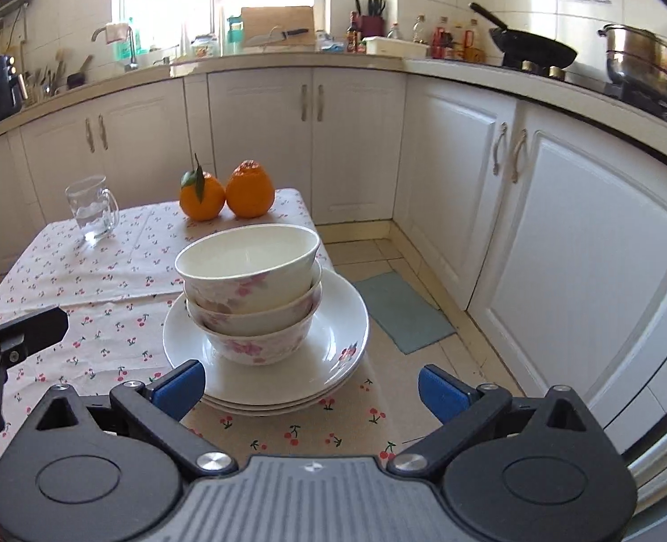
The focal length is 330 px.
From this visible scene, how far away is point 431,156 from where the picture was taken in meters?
1.092

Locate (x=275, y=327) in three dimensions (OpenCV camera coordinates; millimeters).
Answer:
(-39, 38, 222)

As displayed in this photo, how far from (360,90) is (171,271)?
1.050 meters

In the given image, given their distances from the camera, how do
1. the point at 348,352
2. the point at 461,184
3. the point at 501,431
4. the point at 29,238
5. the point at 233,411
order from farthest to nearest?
the point at 29,238, the point at 461,184, the point at 348,352, the point at 233,411, the point at 501,431

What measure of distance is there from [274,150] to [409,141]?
0.528m

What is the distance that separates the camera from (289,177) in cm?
127.9

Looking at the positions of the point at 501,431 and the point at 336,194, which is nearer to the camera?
the point at 501,431

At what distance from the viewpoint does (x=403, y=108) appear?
1208 millimetres

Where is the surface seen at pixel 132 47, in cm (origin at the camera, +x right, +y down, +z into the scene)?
(-90.0, -105.6, 106.7)

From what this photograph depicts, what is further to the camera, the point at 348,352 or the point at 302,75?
the point at 302,75

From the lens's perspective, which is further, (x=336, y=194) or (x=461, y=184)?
(x=336, y=194)

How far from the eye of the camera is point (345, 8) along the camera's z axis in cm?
127.8

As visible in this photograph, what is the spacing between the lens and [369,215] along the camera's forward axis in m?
1.475

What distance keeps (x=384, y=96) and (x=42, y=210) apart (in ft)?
4.941

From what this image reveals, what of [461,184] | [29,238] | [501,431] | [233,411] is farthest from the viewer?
[29,238]

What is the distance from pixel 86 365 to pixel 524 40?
1.210 m

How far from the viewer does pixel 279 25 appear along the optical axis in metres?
1.234

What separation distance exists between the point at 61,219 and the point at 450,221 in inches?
60.75

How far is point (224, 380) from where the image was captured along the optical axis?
251 millimetres

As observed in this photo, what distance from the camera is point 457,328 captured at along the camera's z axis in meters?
1.078

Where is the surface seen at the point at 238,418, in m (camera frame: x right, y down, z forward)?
(-0.076, 0.119, 0.243)

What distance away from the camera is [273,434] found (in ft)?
0.768

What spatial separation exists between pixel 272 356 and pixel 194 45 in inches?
61.57
